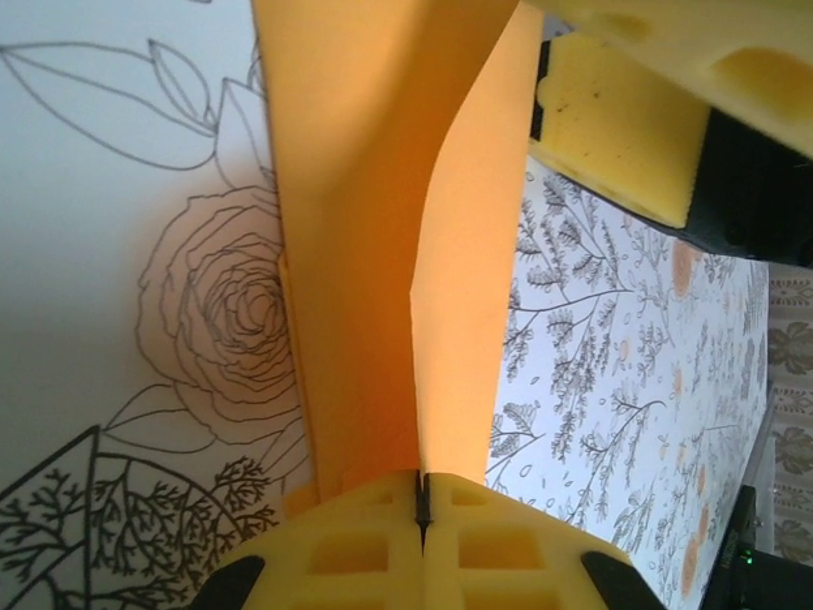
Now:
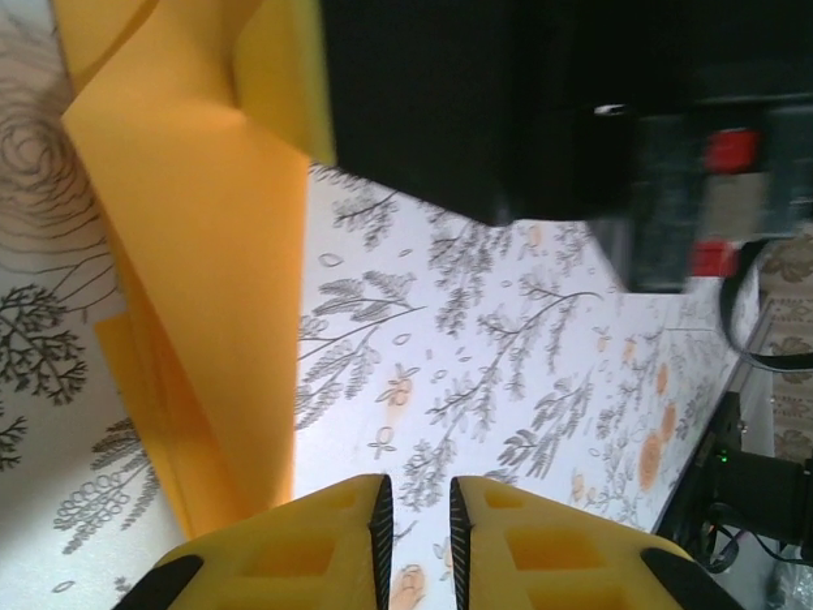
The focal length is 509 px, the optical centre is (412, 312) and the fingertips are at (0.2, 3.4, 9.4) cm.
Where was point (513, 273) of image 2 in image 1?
[608, 389]
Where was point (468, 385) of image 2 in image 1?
[569, 510]
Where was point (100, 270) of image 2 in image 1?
[299, 435]
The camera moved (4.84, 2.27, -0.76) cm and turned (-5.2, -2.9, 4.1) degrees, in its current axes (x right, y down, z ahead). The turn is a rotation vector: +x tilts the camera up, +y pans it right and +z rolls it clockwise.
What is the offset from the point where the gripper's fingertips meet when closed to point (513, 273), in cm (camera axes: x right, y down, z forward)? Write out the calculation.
Same point in image 1: (608, 389)
Lens distortion: small
Corrected for the turn = (608, 389) rotated by (5.2, 2.9, -4.1) degrees = (640, 328)
Shift in x = 640 - 513 = 127 px
Pixels from centre = 640 - 412 = 228 px
Depth = (focal length * move right - pixels from centre * move ahead) / shift = (509 * 4.84 - 228 * (-0.76)) / 127 = (2463.56 - (-173.28)) / 127 = 2636.84 / 127 = 20.8 cm
Right of the camera = (x - centre x) * depth / focal length = (513 - 412) * 20.8 / 509 = 4.1 cm
Down from the camera = (y - centre y) * depth / focal length = (273 - 312) * 20.8 / 509 = -1.6 cm
From the fingertips = (right, down, depth) - fingertips = (4.1, -1.6, 20.8) - (0.2, 3.4, 9.4) = (3.9, -5.0, 11.4) cm
Between the fingers? no
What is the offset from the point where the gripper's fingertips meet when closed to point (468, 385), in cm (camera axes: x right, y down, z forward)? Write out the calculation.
Same point in image 1: (569, 510)
Lens distortion: small
Corrected for the turn = (569, 510) rotated by (5.2, 2.9, -4.1) degrees = (605, 449)
Shift in x = 605 - 468 = 137 px
Pixels from centre = 605 - 412 = 193 px
Depth = (focal length * move right - pixels from centre * move ahead) / shift = (509 * 4.84 - 193 * (-0.76)) / 137 = (2463.56 - (-146.68)) / 137 = 2610.24 / 137 = 19.1 cm
Right of the camera = (x - centre x) * depth / focal length = (468 - 412) * 19.1 / 509 = 2.1 cm
Down from the camera = (y - centre y) * depth / focal length = (385 - 312) * 19.1 / 509 = 2.7 cm
From the fingertips = (right, down, depth) - fingertips = (2.1, 2.7, 19.1) - (0.2, 3.4, 9.4) = (1.9, -0.7, 9.7) cm
Between the fingers? no
